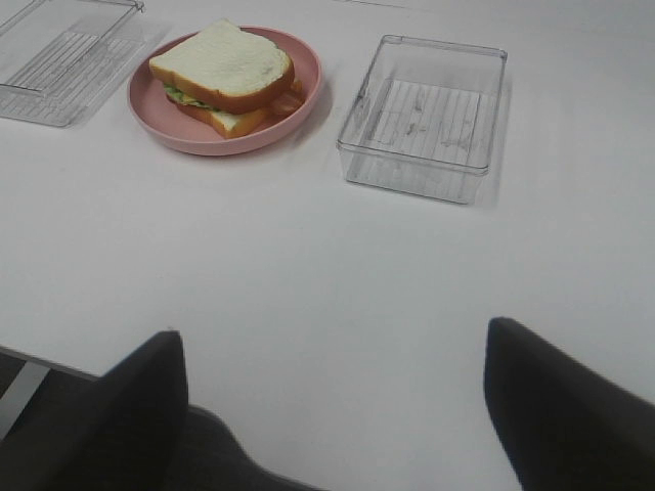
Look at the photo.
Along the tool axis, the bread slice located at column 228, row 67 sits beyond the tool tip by 437 mm.
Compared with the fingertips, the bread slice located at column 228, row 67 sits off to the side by 89 mm to the left.
